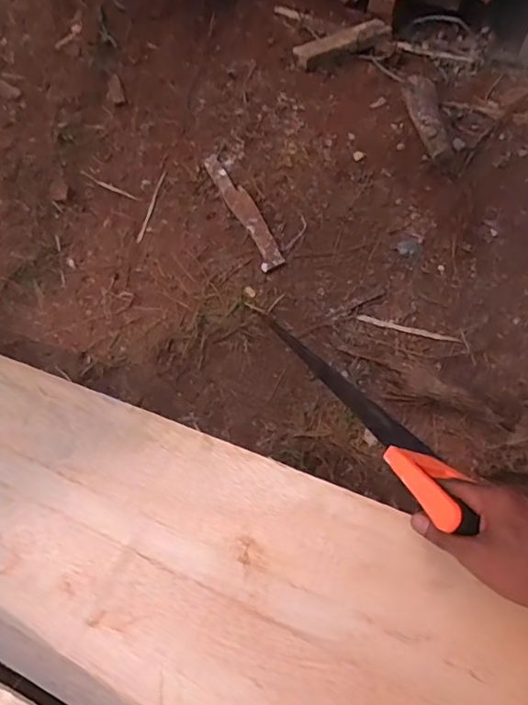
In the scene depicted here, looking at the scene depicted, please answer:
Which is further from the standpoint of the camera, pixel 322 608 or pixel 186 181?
pixel 186 181

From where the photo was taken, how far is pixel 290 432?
0.75 meters

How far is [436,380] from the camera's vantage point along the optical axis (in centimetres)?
79.3

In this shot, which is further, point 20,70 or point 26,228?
point 20,70

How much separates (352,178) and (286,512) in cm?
67.5

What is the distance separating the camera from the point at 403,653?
1.438ft

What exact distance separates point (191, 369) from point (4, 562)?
0.38 metres

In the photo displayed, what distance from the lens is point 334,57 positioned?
111.9 cm

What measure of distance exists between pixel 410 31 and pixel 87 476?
1104 mm

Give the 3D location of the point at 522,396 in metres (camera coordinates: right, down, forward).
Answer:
(0.355, 0.060, 0.752)

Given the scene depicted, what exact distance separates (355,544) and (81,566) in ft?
0.80

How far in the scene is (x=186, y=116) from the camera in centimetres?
103.6

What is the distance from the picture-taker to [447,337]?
83.2cm

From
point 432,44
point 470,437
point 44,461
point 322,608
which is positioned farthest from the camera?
point 432,44

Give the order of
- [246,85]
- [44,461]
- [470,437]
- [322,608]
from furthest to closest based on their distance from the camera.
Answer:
[246,85] > [470,437] > [44,461] > [322,608]

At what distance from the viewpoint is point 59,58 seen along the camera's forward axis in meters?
1.13

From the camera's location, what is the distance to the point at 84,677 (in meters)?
0.44

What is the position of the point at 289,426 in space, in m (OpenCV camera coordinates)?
(0.036, 0.102, 0.760)

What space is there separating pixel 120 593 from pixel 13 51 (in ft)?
3.72

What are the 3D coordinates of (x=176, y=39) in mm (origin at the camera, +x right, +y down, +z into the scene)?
(-179, -641, 1132)

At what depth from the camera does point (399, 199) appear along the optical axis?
95.4 cm

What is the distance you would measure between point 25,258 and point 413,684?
0.81 meters

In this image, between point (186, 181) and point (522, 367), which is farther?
point (186, 181)
